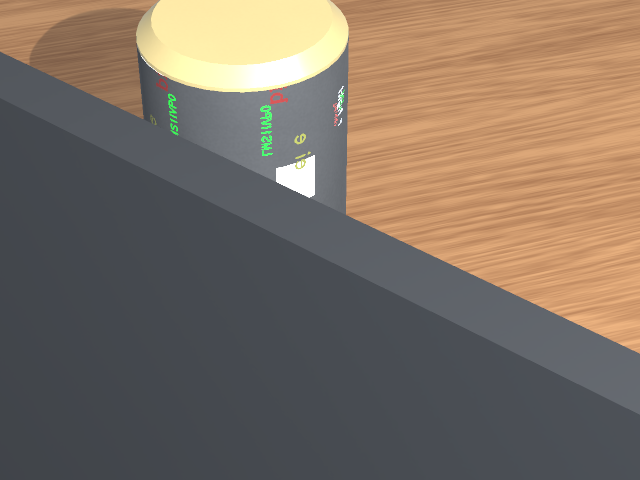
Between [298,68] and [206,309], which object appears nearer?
[206,309]

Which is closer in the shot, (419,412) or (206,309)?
(419,412)

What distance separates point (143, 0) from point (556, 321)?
1.459ft

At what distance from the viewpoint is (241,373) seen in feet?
0.81

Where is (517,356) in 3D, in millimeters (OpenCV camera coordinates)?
(28, 17, 199)

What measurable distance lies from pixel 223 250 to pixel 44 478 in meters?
0.12

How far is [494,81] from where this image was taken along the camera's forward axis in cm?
56.7

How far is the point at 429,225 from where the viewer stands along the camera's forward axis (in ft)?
1.62

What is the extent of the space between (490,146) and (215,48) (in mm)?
219

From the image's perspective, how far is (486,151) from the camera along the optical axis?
0.53 meters

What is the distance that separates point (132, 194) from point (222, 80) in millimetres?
93

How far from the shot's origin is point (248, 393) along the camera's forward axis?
0.816 ft

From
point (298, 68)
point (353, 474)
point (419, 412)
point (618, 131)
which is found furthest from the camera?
point (618, 131)

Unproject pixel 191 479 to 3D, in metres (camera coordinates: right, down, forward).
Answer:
(-0.026, 0.048, 0.278)

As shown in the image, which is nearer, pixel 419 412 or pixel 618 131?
pixel 419 412

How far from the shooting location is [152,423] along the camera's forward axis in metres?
0.28

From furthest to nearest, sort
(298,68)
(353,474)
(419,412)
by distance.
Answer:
(298,68) → (353,474) → (419,412)

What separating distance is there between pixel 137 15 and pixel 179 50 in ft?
0.93

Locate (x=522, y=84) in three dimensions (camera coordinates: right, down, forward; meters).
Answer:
(0.082, -0.063, 0.565)

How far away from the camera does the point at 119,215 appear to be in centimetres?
24.5

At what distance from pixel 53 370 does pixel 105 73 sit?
0.976ft

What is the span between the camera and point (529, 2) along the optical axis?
0.62m

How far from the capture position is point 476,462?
0.22 m
